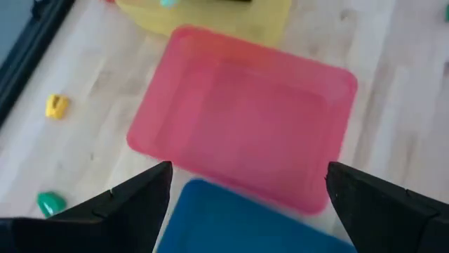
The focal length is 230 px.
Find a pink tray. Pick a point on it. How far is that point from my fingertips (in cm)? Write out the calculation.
Where the fingertips would meet: at (247, 168), depth ≈ 11.0 cm
Pink tray: at (242, 116), depth ≈ 35.1 cm
Ahead = object depth − fingertip depth = 35.1 − 11.0 = 24.1 cm
Right of the fingertips ≈ 1.5 cm
Down from the fingertips ≈ -3.9 cm
Total distance = √(ahead² + right² + down²) = √(24.1² + 1.5² + (-3.9)²) = 24.5 cm
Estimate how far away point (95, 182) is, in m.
0.34
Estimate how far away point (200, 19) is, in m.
0.39
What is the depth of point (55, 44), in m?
0.40
